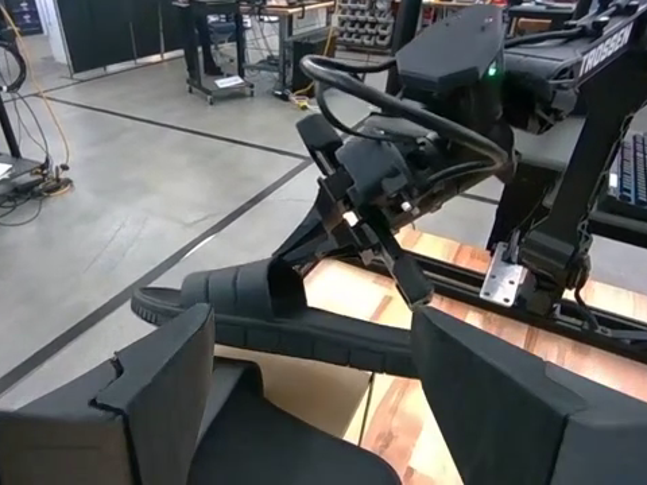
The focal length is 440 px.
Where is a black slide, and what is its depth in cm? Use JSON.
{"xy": [268, 324], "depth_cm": 36.3}
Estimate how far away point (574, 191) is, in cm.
55.8
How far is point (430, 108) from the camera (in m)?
0.302
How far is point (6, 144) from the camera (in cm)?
327.4
